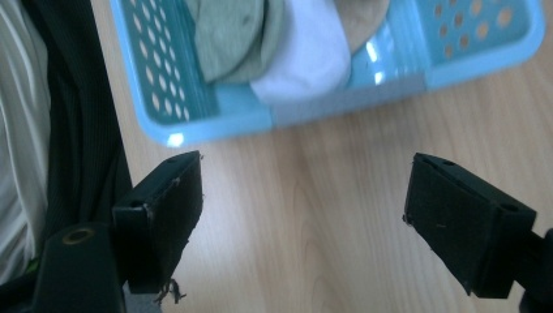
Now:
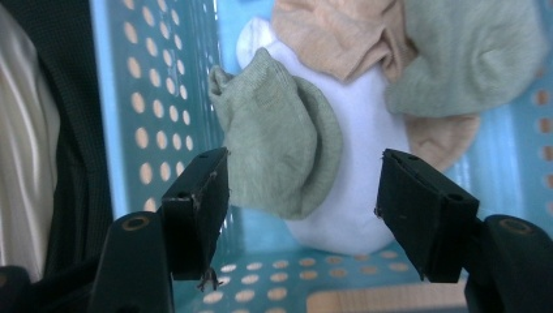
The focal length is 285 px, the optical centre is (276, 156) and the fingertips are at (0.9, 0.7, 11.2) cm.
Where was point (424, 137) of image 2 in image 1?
[352, 15]
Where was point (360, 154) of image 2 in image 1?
[302, 24]
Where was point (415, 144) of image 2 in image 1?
[346, 21]
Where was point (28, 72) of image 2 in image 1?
[13, 2]
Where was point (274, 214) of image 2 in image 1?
[243, 84]
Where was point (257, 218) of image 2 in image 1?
[229, 95]
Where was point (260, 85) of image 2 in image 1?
out of view
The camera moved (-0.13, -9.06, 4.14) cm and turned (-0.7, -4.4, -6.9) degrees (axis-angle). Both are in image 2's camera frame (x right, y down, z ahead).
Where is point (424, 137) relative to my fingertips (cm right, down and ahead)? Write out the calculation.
Match in image 1: (352, 15)
Lens distortion: small
Without the rotation = (352, 15) rotated by (0.7, 4.4, 6.9) degrees = (394, 19)
Parallax in y = 19 - 137 = -118 px
Pixels from centre = 19 - 156 = -137 px
Depth = (focal length * move down - pixels from centre * move ahead) / parallax = (285 * (-9.06) - (-137) * 4.14) / (-118) = (-2582.1 - (-567.18)) / (-118) = -2014.92 / (-118) = 17.1 cm
Right of the camera = (x - centre x) * depth / focal length = (424 - 276) * 17.1 / 285 = 8.9 cm
Down from the camera = (y - centre y) * depth / focal length = (137 - 156) * 17.1 / 285 = -1.1 cm
Offset = (right, down, depth) - fingertips = (8.9, -1.1, 17.1) - (0.9, 0.7, 11.2) = (8.0, -1.8, 5.9) cm
Between the fingers? no
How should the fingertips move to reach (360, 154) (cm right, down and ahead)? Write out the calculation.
Match in image 1: (302, 24)
Lens distortion: small
Without the rotation = (302, 24) rotated by (0.7, 4.4, 6.9) degrees = (341, 24)
Parallax in y = 24 - 154 = -130 px
Pixels from centre = 24 - 156 = -132 px
Depth = (focal length * move down - pixels from centre * move ahead) / parallax = (285 * (-9.06) - (-132) * 4.14) / (-130) = (-2582.1 - (-546.48)) / (-130) = -2035.62 / (-130) = 15.7 cm
Right of the camera = (x - centre x) * depth / focal length = (360 - 276) * 15.7 / 285 = 4.6 cm
Down from the camera = (y - centre y) * depth / focal length = (154 - 156) * 15.7 / 285 = -0.1 cm
Offset = (right, down, depth) - fingertips = (4.6, -0.1, 15.7) - (0.9, 0.7, 11.2) = (3.7, -0.8, 4.5) cm
Between the fingers? no
